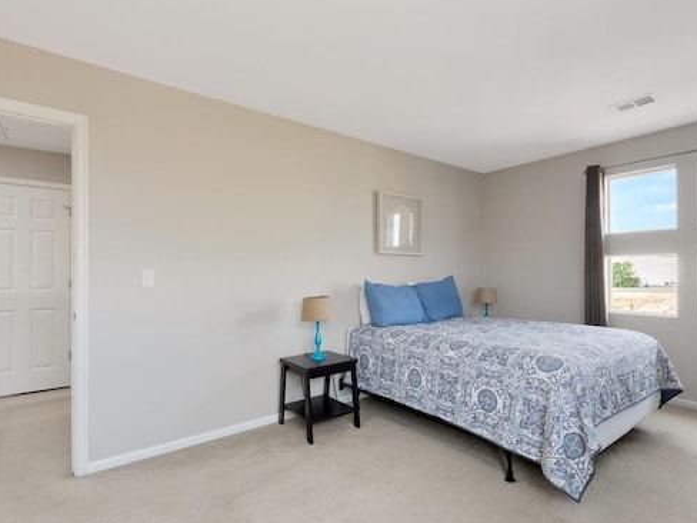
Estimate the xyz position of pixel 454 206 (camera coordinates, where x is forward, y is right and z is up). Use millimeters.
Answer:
(4772, 1343, 678)

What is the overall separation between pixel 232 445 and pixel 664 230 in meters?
4.17

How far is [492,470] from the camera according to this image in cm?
231

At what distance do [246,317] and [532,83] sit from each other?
2729 mm

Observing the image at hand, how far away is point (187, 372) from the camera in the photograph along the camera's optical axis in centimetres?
289

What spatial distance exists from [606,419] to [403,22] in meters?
2.53

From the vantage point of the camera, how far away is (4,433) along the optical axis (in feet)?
10.2

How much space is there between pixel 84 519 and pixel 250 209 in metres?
2.12

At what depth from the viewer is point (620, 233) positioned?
3.75 m

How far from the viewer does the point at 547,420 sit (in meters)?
1.97

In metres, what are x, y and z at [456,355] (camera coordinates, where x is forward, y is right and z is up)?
(2.64, 0.76, -0.65)

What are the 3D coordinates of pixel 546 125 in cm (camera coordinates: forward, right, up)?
(339, 179, 122)

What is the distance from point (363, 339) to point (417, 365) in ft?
2.34

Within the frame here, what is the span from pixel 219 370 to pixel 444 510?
6.12 feet

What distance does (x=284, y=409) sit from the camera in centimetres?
320

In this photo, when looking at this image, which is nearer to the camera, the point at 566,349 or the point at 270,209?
the point at 566,349

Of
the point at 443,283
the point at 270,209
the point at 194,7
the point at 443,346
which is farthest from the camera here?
the point at 443,283

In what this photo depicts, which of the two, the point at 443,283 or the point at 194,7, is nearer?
the point at 194,7

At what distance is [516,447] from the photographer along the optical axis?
214 cm

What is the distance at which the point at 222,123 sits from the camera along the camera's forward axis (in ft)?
10.1

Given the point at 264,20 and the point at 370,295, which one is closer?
the point at 264,20

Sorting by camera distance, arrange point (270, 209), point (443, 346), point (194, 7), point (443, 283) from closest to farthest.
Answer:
point (194, 7)
point (443, 346)
point (270, 209)
point (443, 283)

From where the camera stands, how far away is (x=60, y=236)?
4338 millimetres
